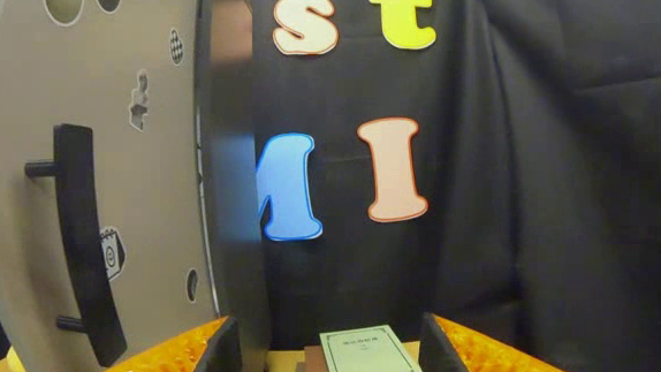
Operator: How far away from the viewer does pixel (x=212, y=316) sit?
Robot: About 0.457 m.
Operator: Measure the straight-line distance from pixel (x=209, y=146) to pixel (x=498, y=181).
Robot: About 0.689 m.
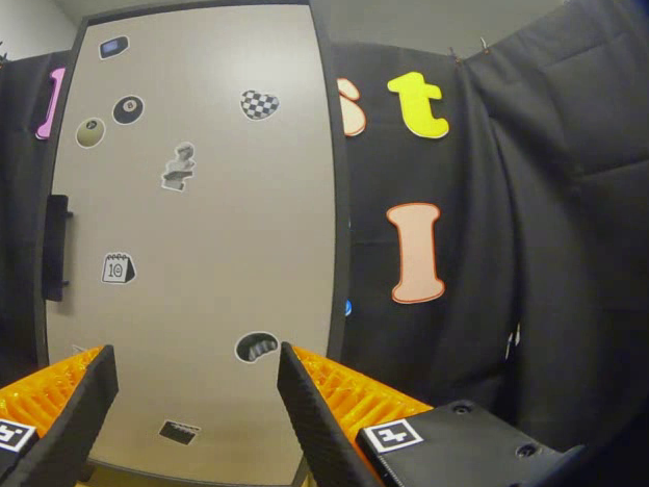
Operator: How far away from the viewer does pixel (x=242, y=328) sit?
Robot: About 0.351 m.
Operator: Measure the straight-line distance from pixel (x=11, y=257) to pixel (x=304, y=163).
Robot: About 0.976 m.
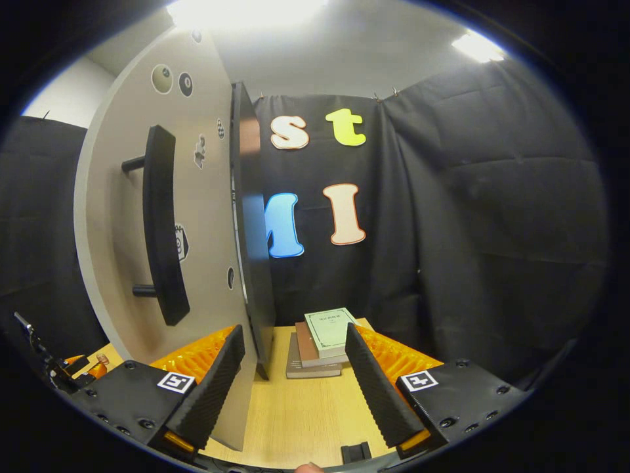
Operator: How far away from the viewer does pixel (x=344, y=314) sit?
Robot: About 0.672 m.
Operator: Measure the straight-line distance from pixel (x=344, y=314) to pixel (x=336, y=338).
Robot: About 0.149 m.
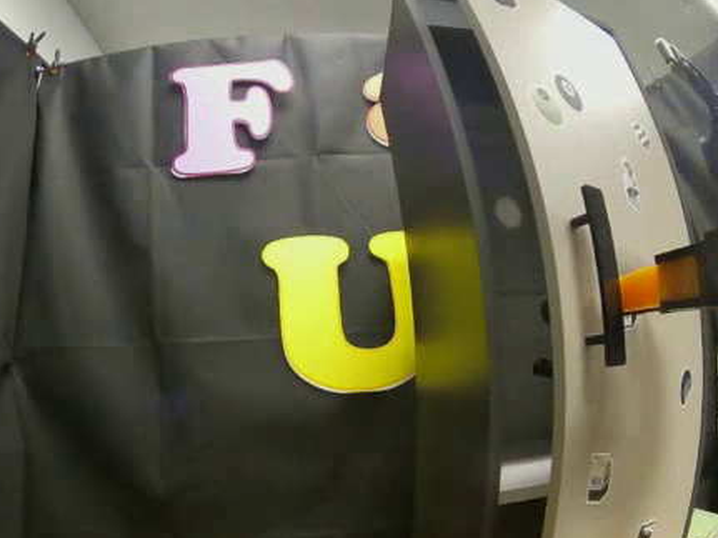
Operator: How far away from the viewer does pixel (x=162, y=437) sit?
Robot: About 0.930 m.
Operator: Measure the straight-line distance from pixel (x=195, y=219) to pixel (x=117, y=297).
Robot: About 0.254 m.
